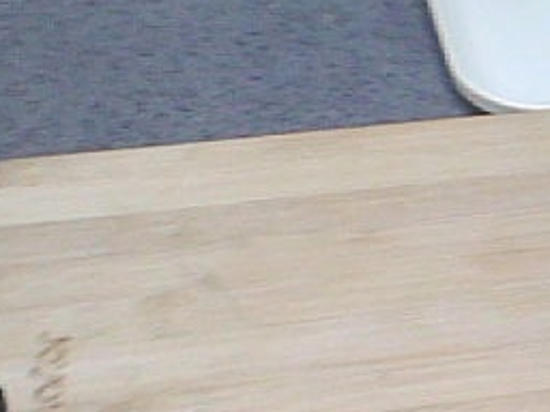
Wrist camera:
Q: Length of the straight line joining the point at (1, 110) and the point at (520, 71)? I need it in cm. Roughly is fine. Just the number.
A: 22
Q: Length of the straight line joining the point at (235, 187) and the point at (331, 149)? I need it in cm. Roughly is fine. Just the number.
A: 4
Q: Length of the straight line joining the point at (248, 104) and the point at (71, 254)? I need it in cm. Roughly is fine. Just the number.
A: 11
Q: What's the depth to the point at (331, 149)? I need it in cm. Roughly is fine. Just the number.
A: 39
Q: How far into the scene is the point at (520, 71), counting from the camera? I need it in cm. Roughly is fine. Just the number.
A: 44
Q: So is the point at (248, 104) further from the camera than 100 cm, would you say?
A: No
